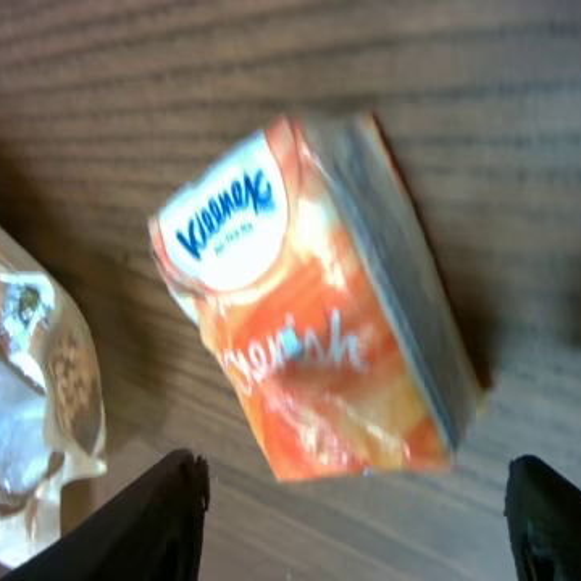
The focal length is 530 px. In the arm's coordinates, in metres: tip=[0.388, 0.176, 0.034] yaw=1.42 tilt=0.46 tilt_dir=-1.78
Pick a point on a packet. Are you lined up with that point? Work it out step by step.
Packet: at (292, 252)
Spot straight below the gripper: (397, 437)
Error right in the image ≈ -0.023 m
Error up in the image ≈ 0.036 m
Image right, in the arm's axes = (cos(yaw), sin(yaw)) = (cos(1.42), sin(1.42)) = (0.150, 0.989)
Image up, in the arm's axes = (-sin(yaw), cos(yaw)) = (-0.989, 0.150)
Move = error right * image right + error up * image up = -0.023 * (0.150, 0.989) + 0.036 * (-0.989, 0.150) = (-0.039, -0.017) m
Target = tip + move = (0.388, 0.176) + (-0.039, -0.017) = (0.349, 0.159) m
Length of the move = sqrt((-0.039)^2 + (-0.017)^2) = 0.043 m
Lined up (within 0.02 m)? 0.043 >= 0.02, so no
